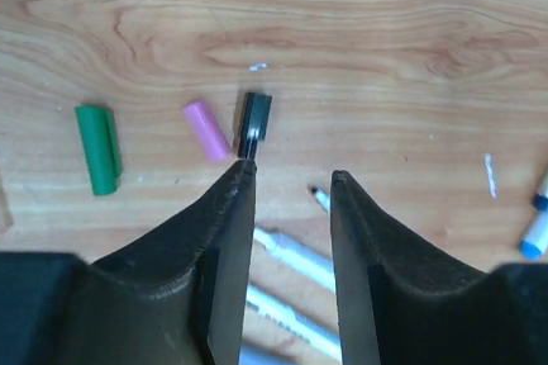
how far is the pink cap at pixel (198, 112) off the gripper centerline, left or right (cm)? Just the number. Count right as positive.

-4.7

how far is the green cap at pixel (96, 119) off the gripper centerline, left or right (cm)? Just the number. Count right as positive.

-9.0

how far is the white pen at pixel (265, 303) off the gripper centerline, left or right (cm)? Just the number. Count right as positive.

-1.4

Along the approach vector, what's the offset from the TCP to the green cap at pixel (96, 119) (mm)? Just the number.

59

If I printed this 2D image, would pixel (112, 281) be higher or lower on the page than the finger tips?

lower

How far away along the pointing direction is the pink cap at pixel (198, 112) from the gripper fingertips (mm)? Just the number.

71

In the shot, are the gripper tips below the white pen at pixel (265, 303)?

no

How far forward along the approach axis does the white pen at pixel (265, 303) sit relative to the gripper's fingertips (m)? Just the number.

0.006

